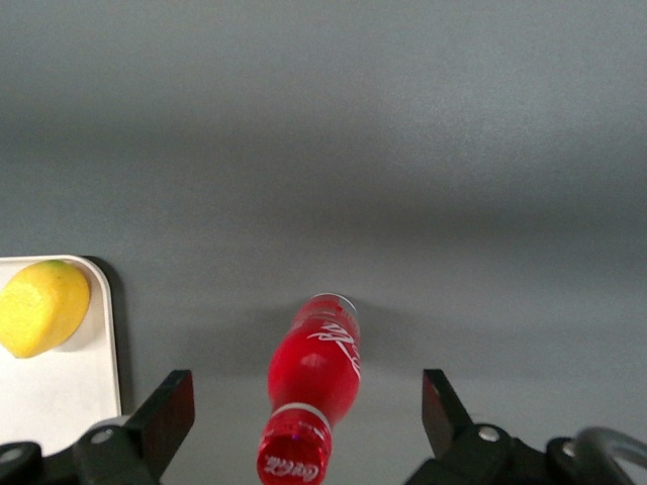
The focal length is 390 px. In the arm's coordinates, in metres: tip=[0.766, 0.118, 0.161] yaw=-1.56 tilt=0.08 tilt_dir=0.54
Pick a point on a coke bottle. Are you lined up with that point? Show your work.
Coke bottle: pixel (311, 373)
Where the gripper would land: (312, 345)
Offset right in the image ≈ 0.002 m
Offset up in the image ≈ -0.009 m
Image right, in the arm's axes = (cos(yaw), sin(yaw)) = (cos(-1.56), sin(-1.56)) = (0.011, -1.000)
Image up, in the arm's axes = (-sin(yaw), cos(yaw)) = (1.000, 0.011)
Move = offset right × image right + offset up × image up = 0.002 × (0.011, -1.000) + (-0.009) × (1.000, 0.011) = (-0.009, -0.002) m
New position = tip + move = (0.766, 0.118) + (-0.009, -0.002) = (0.757, 0.116) m
Length of the move = √((-0.009)² + (-0.002)²) = 0.009 m
Lined up (within 0.02 m)? 0.009 < 0.02, so yes
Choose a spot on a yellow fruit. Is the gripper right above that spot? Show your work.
Yellow fruit: pixel (40, 306)
Where the gripper would land: (312, 345)
Offset right in the image ≈ -0.203 m
Offset up in the image ≈ 0.003 m
Image right, in the arm's axes = (cos(yaw), sin(yaw)) = (cos(-1.56), sin(-1.56)) = (0.011, -1.000)
Image up, in the arm's axes = (-sin(yaw), cos(yaw)) = (1.000, 0.011)
Move = offset right × image right + offset up × image up = -0.203 × (0.011, -1.000) + 0.003 × (1.000, 0.011) = (0.001, 0.203) m
New position = tip + move = (0.766, 0.118) + (0.001, 0.203) = (0.767, 0.321) m
Length of the move = √(0.001² + 0.203²) = 0.203 m
Lined up (within 0.02 m)? 0.203 ≥ 0.02, so no
